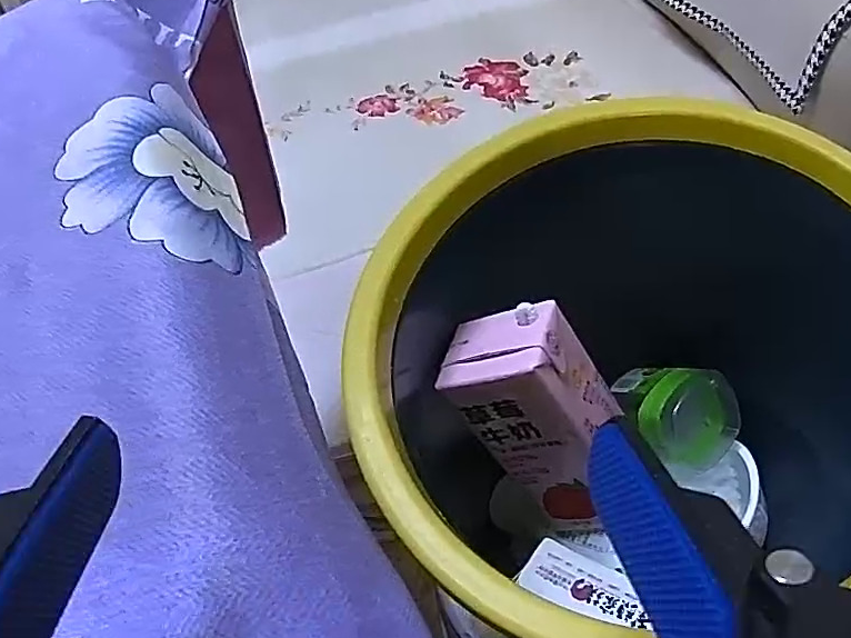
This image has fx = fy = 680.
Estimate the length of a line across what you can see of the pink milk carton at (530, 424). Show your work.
Actual span ≈ 5.7 cm
Edges: (493, 455), (597, 371)
Span in the image = √((597 − 493)² + (455 − 371)²) = 134 px
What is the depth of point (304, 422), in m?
0.196
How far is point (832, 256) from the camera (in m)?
0.238
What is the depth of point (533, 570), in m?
0.274
